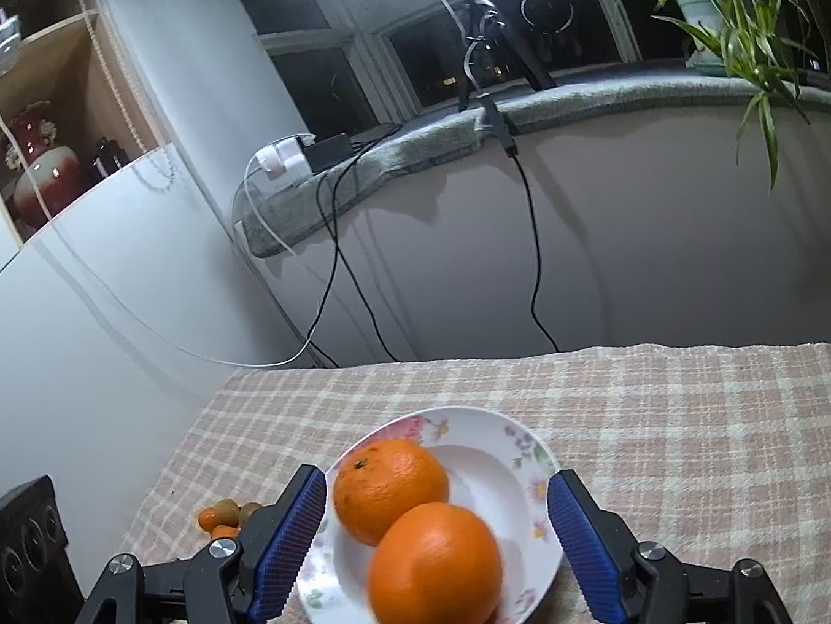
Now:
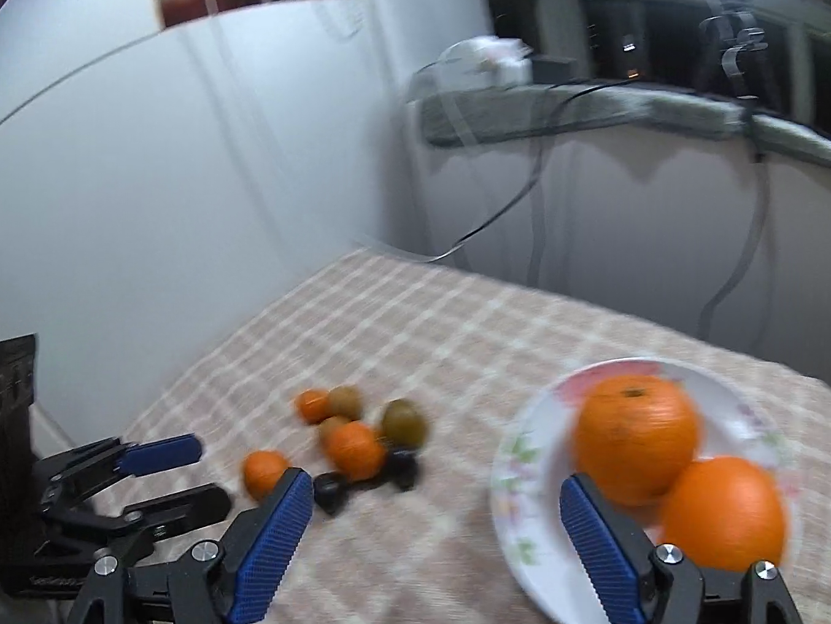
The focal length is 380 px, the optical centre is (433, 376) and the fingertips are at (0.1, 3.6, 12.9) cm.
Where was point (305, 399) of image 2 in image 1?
[201, 516]
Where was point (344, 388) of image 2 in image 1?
[223, 501]
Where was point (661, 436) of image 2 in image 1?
[374, 498]
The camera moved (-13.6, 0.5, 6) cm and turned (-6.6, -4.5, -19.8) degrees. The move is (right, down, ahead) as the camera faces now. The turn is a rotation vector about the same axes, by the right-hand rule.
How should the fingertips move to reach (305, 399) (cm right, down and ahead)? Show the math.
Same point in image 1: (201, 516)
Lens distortion: too large to triangulate
Depth by eye ≈ 27.6 cm
Right of the camera ≈ -9.7 cm
Down from the camera ≈ 1.8 cm
Offset = (right, down, depth) - fingertips = (-9.7, 1.8, 27.6) - (0.1, 3.6, 12.9) = (-9.8, -1.8, 14.7) cm
Between the fingers? no
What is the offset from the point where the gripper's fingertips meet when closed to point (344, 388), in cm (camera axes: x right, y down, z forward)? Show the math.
Same point in image 1: (223, 501)
Lens distortion: too large to triangulate
Depth by eye ≈ 27.4 cm
Right of the camera = (x - centre x) × depth / focal length = (344 - 433) × 27.4 / 380 = -6.4 cm
Down from the camera = (y - centre y) × depth / focal length = (388 - 376) × 27.4 / 380 = 0.9 cm
Offset = (right, down, depth) - fingertips = (-6.4, 0.9, 27.4) - (0.1, 3.6, 12.9) = (-6.5, -2.7, 14.5) cm
Between the fingers? no
